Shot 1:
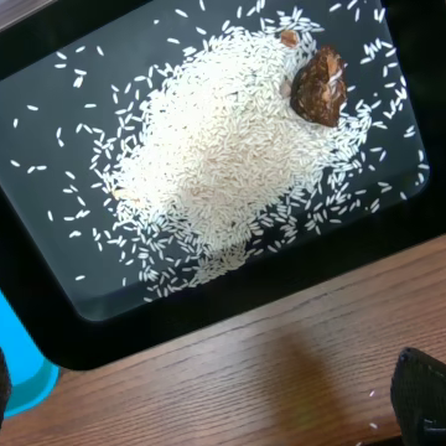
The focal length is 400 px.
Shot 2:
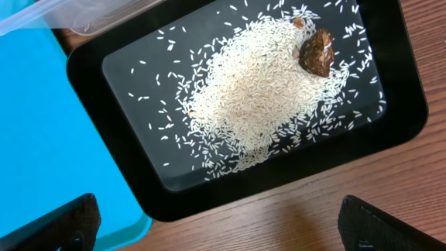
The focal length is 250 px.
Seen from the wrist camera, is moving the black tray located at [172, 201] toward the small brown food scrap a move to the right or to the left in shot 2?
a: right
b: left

a

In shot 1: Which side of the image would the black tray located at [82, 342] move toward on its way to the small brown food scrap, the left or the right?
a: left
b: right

b

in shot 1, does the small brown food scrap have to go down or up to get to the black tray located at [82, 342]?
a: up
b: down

b

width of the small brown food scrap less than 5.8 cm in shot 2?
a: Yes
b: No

a

